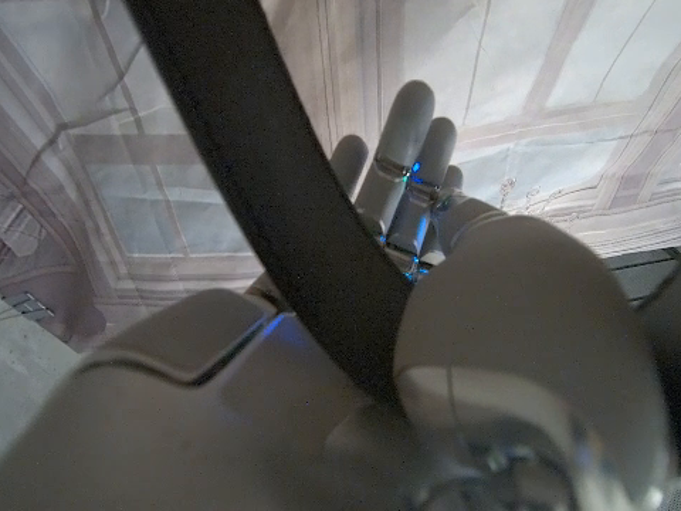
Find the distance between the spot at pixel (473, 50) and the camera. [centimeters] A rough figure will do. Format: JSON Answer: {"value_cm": 30}
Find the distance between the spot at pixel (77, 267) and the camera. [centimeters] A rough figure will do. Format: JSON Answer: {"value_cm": 49}
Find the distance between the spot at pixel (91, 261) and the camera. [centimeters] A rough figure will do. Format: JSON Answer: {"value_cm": 48}
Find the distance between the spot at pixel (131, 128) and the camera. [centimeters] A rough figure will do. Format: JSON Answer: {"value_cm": 37}
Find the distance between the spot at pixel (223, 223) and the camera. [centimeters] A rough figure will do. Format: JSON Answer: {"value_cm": 41}
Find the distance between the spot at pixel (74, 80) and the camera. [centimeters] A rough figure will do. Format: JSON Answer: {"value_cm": 35}
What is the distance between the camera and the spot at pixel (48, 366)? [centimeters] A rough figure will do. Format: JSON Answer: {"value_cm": 76}
